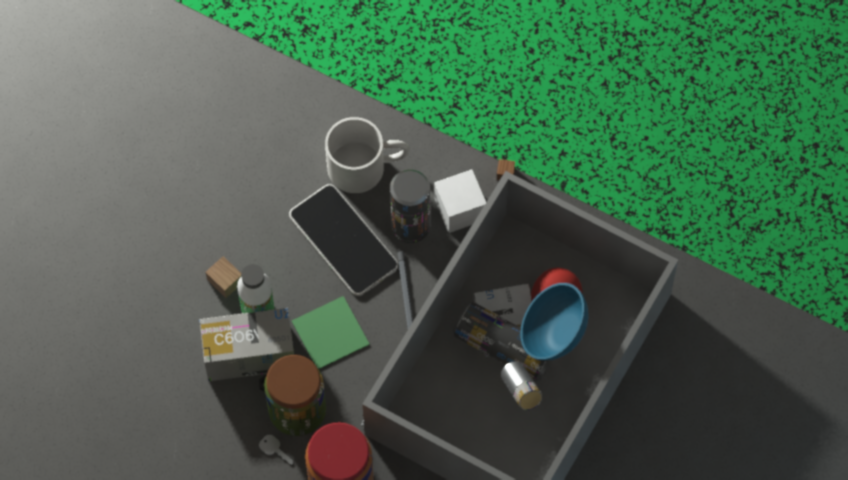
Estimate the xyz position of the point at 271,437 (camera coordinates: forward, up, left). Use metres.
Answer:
(3.712, -0.262, 0.202)

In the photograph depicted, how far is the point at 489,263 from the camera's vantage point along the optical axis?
12.497ft

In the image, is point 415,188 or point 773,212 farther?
point 773,212

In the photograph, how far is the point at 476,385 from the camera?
3740mm

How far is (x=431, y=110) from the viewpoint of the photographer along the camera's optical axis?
4877mm

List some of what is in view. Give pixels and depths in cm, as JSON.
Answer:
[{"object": "block", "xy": [459, 200], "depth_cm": 378.9}, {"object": "pencil", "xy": [405, 288], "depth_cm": 379.0}]

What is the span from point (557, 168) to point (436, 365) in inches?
44.89

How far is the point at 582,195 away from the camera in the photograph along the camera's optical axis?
189.46 inches

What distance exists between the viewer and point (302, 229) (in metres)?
3.824

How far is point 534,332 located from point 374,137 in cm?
36.7

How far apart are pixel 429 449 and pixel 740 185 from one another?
1.364 meters

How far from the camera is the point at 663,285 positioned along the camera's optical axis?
3.670 metres

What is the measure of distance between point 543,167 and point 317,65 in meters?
0.440

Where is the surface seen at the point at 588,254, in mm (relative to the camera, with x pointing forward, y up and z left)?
(3806, -20, -224)

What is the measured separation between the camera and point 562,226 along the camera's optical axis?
377.0 cm

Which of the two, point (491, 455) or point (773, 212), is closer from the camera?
point (491, 455)

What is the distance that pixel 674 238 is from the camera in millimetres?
4780
